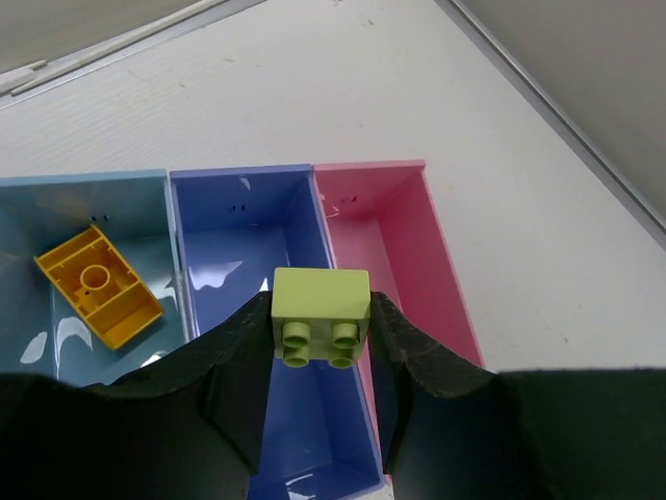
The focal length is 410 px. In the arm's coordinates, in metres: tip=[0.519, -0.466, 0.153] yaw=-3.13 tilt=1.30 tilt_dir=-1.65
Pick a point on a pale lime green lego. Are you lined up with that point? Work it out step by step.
Pale lime green lego: pixel (319, 292)
Going straight down, the gripper lands at: (320, 300)
Error right in the image ≈ -0.005 m
Error up in the image ≈ -0.003 m
Image right, in the arm's axes = (cos(yaw), sin(yaw)) = (cos(-3.13), sin(-3.13)) = (-1.000, -0.012)
Image up, in the arm's axes = (-sin(yaw), cos(yaw)) = (0.012, -1.000)
Move = error right · image right + error up · image up = -0.005 · (-1.000, -0.012) + (-0.003) · (0.012, -1.000) = (0.005, 0.003) m
Goal = tip + move = (0.519, -0.466) + (0.005, 0.003) = (0.524, -0.463) m
Length of the move = √(0.005² + 0.003²) = 0.006 m
Lined up (within 0.02 m)? 0.006 < 0.02, so yes
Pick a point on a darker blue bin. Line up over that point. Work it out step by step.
Darker blue bin: pixel (260, 240)
Going straight down, the gripper lands at: (320, 300)
Error right in the image ≈ -0.010 m
Error up in the image ≈ 0.074 m
Image right, in the arm's axes = (cos(yaw), sin(yaw)) = (cos(-3.13), sin(-3.13)) = (-1.000, -0.012)
Image up, in the arm's axes = (-sin(yaw), cos(yaw)) = (0.012, -1.000)
Move = error right · image right + error up · image up = -0.010 · (-1.000, -0.012) + 0.074 · (0.012, -1.000) = (0.011, -0.074) m
Goal = tip + move = (0.519, -0.466) + (0.011, -0.074) = (0.530, -0.540) m
Length of the move = √(0.011² + (-0.074)²) = 0.075 m
Lined up before moving (within 0.02 m)? 0.075 ≥ 0.02, so no
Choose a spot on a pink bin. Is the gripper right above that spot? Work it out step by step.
Pink bin: pixel (390, 224)
Going straight down, the gripper lands at: (320, 300)
Error right in the image ≈ 0.080 m
Error up in the image ≈ 0.091 m
Image right, in the arm's axes = (cos(yaw), sin(yaw)) = (cos(-3.13), sin(-3.13)) = (-1.000, -0.012)
Image up, in the arm's axes = (-sin(yaw), cos(yaw)) = (0.012, -1.000)
Move = error right · image right + error up · image up = 0.080 · (-1.000, -0.012) + 0.091 · (0.012, -1.000) = (-0.079, -0.092) m
Goal = tip + move = (0.519, -0.466) + (-0.079, -0.092) = (0.440, -0.558) m
Length of the move = √((-0.079)² + (-0.092)²) = 0.121 m
Lined up (within 0.02 m)? 0.121 ≥ 0.02, so no
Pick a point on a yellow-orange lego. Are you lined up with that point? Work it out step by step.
Yellow-orange lego: pixel (99, 286)
Going straight down, the gripper lands at: (320, 300)
Error right in the image ≈ -0.094 m
Error up in the image ≈ 0.023 m
Image right, in the arm's axes = (cos(yaw), sin(yaw)) = (cos(-3.13), sin(-3.13)) = (-1.000, -0.012)
Image up, in the arm's axes = (-sin(yaw), cos(yaw)) = (0.012, -1.000)
Move = error right · image right + error up · image up = -0.094 · (-1.000, -0.012) + 0.023 · (0.012, -1.000) = (0.094, -0.022) m
Goal = tip + move = (0.519, -0.466) + (0.094, -0.022) = (0.613, -0.488) m
Length of the move = √(0.094² + (-0.022)²) = 0.097 m
Lined up (within 0.02 m)? 0.097 ≥ 0.02, so no
